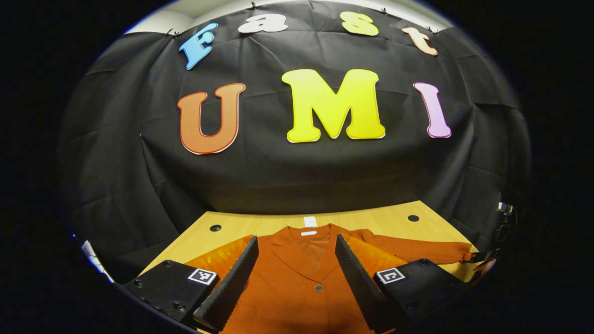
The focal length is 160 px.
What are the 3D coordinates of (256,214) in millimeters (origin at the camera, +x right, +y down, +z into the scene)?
(-177, 233, 651)

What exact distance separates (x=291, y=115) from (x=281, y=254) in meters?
0.486

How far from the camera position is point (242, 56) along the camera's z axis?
460 mm

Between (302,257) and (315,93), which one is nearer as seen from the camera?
(302,257)

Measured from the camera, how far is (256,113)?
0.502 m

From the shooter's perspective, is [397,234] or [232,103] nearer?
[397,234]

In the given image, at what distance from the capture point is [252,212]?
0.646 m

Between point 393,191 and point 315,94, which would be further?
point 393,191

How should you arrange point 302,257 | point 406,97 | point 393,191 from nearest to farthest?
point 302,257 → point 406,97 → point 393,191

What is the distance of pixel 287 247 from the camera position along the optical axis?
42.5 centimetres

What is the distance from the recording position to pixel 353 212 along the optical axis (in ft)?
1.947

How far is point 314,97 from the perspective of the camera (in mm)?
472

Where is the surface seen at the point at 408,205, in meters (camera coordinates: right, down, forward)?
(0.486, 0.189, 0.560)

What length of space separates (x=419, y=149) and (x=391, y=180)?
17.9 cm

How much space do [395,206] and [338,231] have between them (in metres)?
0.310

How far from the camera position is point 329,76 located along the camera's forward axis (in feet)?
1.491

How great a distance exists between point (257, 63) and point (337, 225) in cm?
72.5

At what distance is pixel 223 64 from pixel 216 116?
10.38 inches

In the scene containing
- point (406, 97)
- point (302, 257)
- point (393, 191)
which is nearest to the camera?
point (302, 257)

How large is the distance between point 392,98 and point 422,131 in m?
0.182

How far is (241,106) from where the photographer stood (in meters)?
0.503

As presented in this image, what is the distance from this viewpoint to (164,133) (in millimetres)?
510

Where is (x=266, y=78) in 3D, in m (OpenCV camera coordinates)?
(-0.107, -0.354, 0.477)
